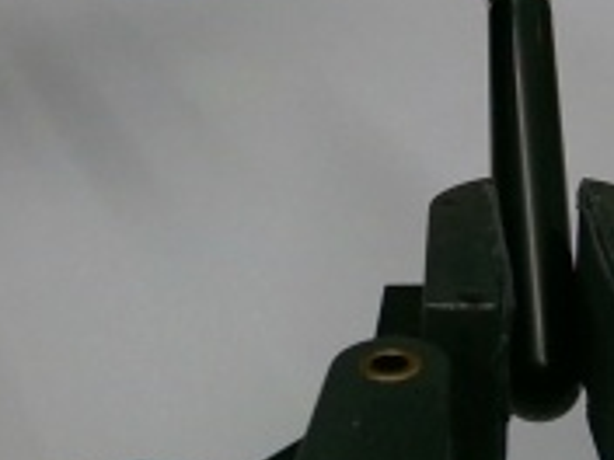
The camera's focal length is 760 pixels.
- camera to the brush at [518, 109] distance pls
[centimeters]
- around 9.5 centimeters
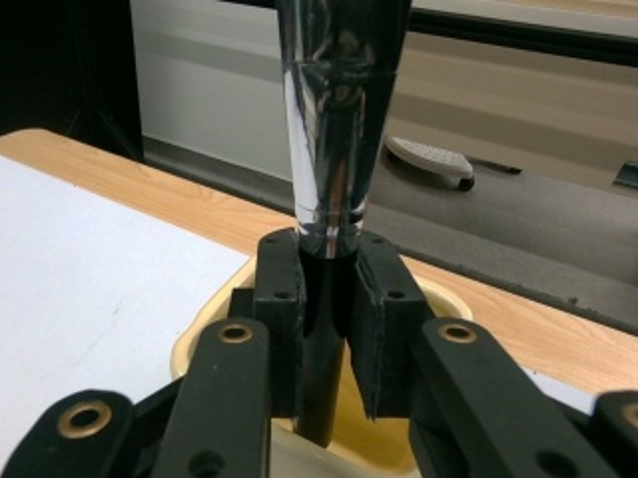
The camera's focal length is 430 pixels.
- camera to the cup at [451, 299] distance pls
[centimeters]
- around 14.6 centimeters
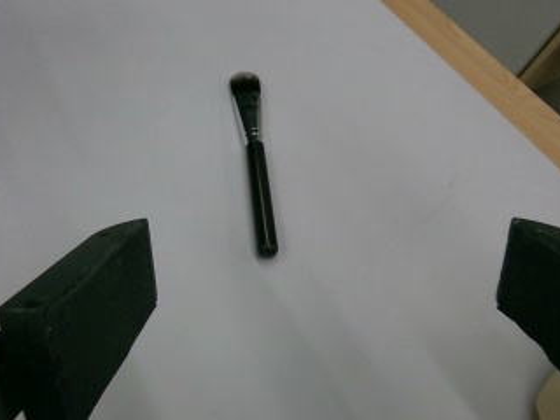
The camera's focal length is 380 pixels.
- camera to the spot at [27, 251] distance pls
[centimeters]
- around 18.7 centimeters
